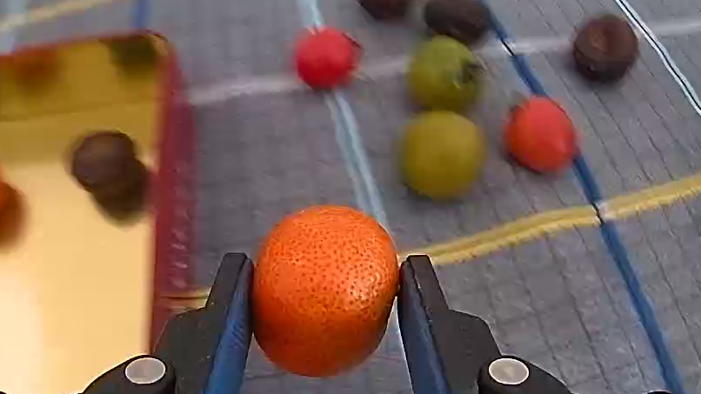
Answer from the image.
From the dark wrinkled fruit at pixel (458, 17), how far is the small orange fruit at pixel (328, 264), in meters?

0.196 meters

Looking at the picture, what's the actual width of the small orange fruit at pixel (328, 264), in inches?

1.2 inches

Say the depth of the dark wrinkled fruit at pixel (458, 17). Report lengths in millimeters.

267 millimeters

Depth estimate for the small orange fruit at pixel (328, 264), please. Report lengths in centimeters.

10.4 centimeters

